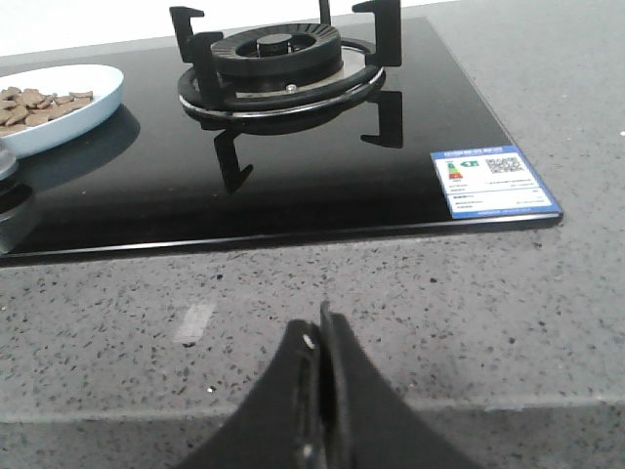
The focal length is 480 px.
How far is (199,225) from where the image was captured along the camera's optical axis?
0.243 meters

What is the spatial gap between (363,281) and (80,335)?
11.7cm

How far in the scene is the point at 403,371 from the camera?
16.2cm

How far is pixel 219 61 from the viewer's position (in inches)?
14.95

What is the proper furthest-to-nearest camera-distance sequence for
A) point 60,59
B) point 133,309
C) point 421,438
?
point 60,59, point 133,309, point 421,438

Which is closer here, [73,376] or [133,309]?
[73,376]

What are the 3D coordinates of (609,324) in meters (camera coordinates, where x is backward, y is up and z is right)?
(-0.168, -0.035, 0.104)

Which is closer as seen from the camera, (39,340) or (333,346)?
(333,346)

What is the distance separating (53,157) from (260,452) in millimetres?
334

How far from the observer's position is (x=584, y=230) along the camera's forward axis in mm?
211

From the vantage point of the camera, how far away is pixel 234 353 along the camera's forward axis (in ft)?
0.580

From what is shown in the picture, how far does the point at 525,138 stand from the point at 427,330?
0.171m

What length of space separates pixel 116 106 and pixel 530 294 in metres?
0.335

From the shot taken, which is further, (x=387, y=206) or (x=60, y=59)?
(x=60, y=59)

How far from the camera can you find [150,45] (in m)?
0.638

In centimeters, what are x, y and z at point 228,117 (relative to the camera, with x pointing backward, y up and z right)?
(-35.7, 7.8, -6.0)

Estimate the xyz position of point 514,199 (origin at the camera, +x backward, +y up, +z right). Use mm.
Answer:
(-224, 11, 95)

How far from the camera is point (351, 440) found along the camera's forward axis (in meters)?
0.064

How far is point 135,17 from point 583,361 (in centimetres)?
68.6

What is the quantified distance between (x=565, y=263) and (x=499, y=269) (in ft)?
0.086

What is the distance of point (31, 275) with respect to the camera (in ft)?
0.763

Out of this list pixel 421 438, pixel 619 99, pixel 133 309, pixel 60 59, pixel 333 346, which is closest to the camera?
pixel 421 438

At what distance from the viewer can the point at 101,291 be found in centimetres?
21.6
